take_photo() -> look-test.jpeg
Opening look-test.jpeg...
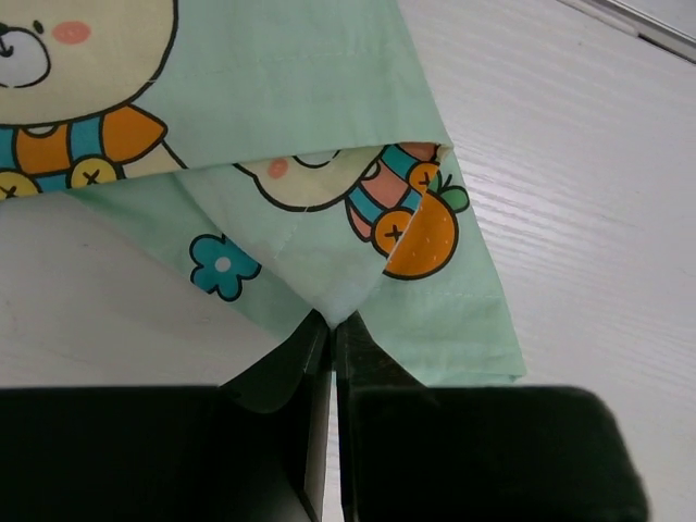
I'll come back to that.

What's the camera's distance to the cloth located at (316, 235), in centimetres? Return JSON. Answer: {"result_cm": 14.2}
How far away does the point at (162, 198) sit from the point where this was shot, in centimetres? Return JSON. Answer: {"result_cm": 13.6}
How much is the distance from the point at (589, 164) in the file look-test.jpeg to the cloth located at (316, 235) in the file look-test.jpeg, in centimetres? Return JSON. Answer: {"result_cm": 10.0}
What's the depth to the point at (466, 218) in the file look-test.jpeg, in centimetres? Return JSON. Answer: {"result_cm": 14.8}
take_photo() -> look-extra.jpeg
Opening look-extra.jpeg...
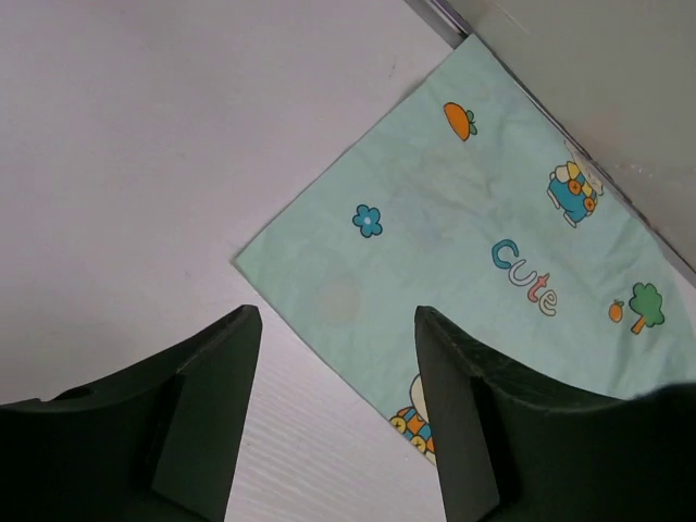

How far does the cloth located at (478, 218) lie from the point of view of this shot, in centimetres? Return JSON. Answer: {"result_cm": 36.9}
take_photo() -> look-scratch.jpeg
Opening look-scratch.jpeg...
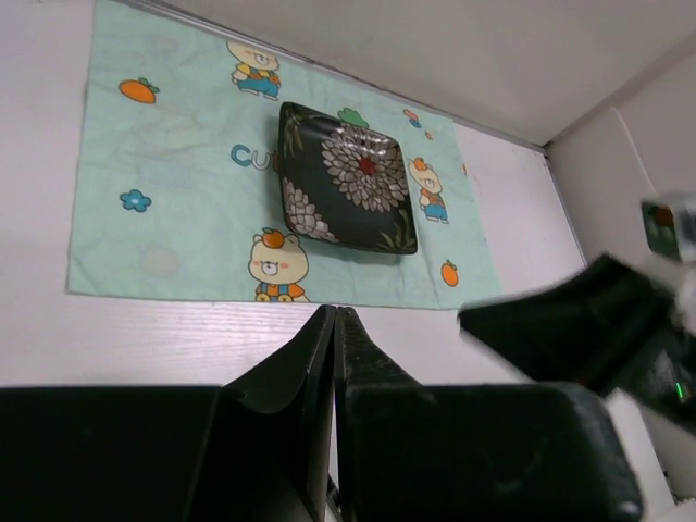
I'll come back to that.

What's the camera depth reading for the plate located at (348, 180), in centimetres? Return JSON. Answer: {"result_cm": 56.2}
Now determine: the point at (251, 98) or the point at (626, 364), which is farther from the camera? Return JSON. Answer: {"result": "point at (251, 98)"}
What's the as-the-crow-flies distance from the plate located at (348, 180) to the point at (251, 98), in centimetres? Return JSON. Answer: {"result_cm": 15.9}
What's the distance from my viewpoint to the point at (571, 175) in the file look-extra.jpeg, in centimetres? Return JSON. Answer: {"result_cm": 42.9}
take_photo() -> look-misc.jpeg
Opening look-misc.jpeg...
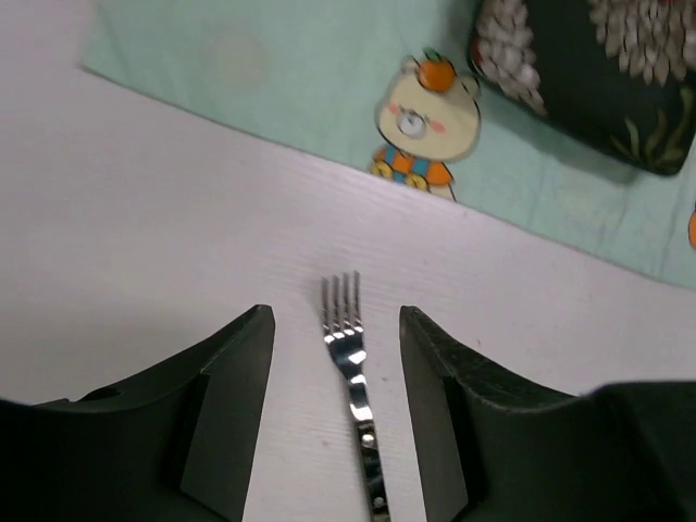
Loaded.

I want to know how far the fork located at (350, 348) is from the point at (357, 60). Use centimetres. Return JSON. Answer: {"result_cm": 17.7}
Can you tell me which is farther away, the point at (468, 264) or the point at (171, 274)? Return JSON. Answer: {"result": "point at (468, 264)"}
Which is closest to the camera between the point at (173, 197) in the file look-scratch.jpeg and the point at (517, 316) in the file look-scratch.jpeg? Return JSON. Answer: {"result": "point at (517, 316) in the file look-scratch.jpeg"}
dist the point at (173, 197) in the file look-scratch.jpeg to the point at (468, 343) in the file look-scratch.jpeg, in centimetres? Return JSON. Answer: {"result_cm": 40.9}
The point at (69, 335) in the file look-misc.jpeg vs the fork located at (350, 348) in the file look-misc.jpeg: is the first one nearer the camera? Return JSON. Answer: {"result": true}
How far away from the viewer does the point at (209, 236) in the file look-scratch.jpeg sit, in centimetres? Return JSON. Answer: {"result_cm": 43.4}
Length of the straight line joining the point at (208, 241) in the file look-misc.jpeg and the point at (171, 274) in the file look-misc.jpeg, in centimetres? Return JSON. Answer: {"result_cm": 2.7}
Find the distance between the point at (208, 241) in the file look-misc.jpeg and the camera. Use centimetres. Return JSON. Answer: {"result_cm": 24.2}
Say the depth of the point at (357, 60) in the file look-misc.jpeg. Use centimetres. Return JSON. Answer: {"result_cm": 25.4}
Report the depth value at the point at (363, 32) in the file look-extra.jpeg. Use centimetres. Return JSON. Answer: {"result_cm": 33.9}
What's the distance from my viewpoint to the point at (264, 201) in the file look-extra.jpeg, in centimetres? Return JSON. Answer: {"result_cm": 29.0}
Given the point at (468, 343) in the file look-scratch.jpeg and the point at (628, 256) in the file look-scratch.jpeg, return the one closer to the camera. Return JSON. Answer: {"result": "point at (468, 343) in the file look-scratch.jpeg"}
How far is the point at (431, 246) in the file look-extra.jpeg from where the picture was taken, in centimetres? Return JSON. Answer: {"result_cm": 34.4}
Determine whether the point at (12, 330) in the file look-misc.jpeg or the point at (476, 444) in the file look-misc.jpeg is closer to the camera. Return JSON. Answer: {"result": "point at (476, 444) in the file look-misc.jpeg"}
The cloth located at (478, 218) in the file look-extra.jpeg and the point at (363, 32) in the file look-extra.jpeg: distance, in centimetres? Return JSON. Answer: {"result_cm": 17.9}
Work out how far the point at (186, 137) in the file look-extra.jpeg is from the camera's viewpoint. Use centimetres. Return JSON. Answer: {"result_cm": 27.2}
